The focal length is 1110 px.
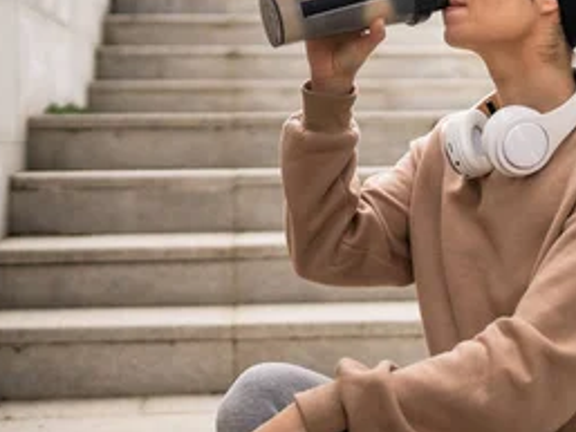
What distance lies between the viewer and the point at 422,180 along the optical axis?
1.61 meters

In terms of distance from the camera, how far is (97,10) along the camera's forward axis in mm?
5365

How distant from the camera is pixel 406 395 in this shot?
3.95 feet

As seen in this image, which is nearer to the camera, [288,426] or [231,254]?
[288,426]

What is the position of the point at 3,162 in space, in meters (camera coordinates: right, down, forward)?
(-0.91, -0.17, 3.71)

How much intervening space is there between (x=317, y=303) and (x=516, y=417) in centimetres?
229

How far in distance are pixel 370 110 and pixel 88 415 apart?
83.6 inches

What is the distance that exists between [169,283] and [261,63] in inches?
74.5

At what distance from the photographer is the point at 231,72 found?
5.16 meters

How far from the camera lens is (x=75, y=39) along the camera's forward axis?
479cm

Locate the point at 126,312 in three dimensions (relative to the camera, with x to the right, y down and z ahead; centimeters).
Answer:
(-48, 29, 342)

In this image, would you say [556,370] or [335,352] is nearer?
[556,370]

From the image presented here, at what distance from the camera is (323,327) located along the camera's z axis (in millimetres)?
3193

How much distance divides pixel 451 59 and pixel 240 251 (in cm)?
208

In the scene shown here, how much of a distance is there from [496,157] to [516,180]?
0.05 metres

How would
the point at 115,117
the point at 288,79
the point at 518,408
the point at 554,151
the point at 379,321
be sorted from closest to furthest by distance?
the point at 518,408
the point at 554,151
the point at 379,321
the point at 115,117
the point at 288,79

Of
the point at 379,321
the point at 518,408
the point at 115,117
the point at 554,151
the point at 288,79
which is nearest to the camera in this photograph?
the point at 518,408

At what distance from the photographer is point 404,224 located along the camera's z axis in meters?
1.69

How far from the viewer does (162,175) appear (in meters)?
3.85

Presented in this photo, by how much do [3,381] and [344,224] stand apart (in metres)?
1.88

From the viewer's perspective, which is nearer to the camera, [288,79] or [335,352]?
[335,352]

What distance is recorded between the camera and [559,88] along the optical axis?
1495 mm

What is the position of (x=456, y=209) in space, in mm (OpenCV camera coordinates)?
(231, -9, 1508)
